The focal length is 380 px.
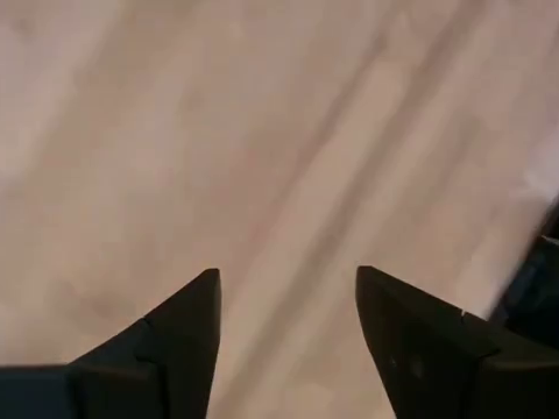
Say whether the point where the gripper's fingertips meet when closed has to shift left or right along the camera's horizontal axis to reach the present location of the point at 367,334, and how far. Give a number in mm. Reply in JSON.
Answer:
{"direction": "right", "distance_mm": 21}

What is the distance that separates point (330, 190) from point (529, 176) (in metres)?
0.197

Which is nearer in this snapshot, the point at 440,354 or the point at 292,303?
the point at 440,354

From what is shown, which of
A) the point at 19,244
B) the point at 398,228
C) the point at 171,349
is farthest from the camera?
the point at 398,228

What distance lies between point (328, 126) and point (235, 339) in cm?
20.3

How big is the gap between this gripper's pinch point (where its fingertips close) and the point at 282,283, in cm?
22.9

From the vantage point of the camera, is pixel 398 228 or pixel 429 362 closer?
pixel 429 362

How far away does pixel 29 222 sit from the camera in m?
0.286

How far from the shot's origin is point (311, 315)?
34.2 cm

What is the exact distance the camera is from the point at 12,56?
273 mm

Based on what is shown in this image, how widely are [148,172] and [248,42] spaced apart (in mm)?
135

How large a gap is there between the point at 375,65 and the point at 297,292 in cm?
21.0

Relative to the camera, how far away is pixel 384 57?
1.098 feet

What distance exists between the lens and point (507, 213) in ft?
1.224

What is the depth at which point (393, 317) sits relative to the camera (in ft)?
0.277

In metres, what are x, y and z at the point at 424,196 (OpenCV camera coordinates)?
(0.131, -0.012, 0.354)

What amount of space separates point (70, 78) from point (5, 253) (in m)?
0.149

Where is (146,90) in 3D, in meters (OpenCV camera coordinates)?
(-0.108, -0.096, 0.296)

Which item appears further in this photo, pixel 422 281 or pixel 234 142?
pixel 422 281

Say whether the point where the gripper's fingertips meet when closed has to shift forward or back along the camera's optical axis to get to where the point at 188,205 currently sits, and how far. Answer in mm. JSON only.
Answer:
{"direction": "forward", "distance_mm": 201}

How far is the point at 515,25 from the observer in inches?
14.07

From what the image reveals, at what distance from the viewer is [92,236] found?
29.7 cm

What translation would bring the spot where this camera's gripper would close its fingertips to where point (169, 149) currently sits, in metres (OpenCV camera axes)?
(-0.092, -0.069, 0.194)

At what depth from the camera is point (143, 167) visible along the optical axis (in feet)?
0.988

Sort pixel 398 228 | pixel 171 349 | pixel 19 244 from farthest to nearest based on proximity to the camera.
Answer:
pixel 398 228, pixel 19 244, pixel 171 349

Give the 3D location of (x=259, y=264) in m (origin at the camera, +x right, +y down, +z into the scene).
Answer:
(-0.018, 0.048, 0.328)

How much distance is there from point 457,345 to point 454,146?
0.329m
